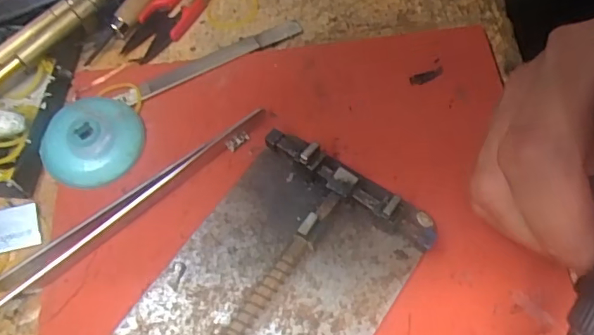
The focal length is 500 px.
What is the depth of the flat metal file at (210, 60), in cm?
24.8
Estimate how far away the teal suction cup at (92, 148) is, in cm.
22.2
